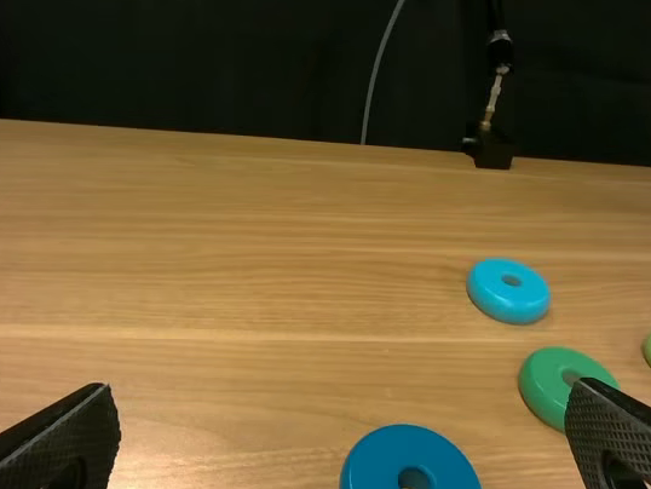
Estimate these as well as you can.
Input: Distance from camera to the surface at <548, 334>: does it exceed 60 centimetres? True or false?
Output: False.
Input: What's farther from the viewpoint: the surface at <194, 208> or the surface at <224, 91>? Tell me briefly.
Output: the surface at <224, 91>
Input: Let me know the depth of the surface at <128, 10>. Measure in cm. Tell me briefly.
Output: Roughly 59.1 centimetres.
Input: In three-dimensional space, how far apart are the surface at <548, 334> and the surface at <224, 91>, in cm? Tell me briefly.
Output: About 52.0 centimetres, straight-line.
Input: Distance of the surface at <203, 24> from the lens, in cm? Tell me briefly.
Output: It's about 60.8 centimetres away.
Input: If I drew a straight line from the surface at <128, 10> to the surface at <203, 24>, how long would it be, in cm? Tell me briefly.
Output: Around 9.2 centimetres.
